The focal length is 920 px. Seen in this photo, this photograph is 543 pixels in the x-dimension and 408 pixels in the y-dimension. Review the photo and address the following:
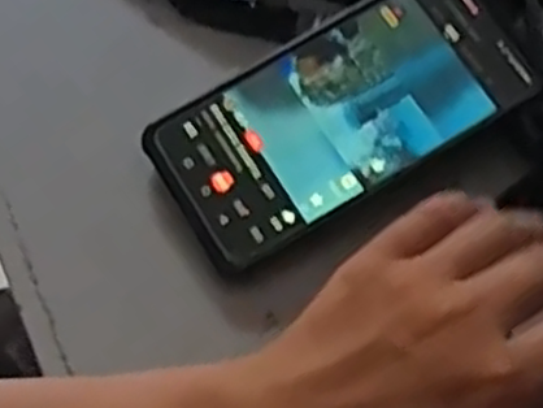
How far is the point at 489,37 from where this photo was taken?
41.8 centimetres

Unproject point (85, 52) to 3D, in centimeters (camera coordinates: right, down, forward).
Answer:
(-9.1, -7.4, 44.3)

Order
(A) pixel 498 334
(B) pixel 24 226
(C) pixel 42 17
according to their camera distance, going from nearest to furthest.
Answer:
1. (A) pixel 498 334
2. (B) pixel 24 226
3. (C) pixel 42 17

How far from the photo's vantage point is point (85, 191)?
16.11 inches

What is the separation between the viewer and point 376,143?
0.405 metres

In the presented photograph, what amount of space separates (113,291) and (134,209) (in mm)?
39

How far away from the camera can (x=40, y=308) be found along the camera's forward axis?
0.382m

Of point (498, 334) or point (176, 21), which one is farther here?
point (176, 21)

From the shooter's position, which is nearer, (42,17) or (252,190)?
(252,190)

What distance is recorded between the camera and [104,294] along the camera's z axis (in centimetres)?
38.9

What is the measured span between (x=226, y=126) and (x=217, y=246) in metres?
0.055

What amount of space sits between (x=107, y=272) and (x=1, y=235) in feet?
0.155

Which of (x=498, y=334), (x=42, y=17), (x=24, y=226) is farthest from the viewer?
(x=42, y=17)

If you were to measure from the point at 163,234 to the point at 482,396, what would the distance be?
0.576ft

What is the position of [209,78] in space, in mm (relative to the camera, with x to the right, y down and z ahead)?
(-30, -60, 438)

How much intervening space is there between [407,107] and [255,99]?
0.221ft

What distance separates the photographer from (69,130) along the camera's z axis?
1.390 ft

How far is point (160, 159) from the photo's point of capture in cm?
40.3

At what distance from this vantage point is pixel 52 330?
378 millimetres

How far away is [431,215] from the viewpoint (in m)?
0.316

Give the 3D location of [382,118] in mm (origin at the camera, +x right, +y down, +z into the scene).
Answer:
(49, -37, 408)

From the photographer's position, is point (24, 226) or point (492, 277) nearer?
point (492, 277)

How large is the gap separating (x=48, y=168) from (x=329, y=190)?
0.418 feet
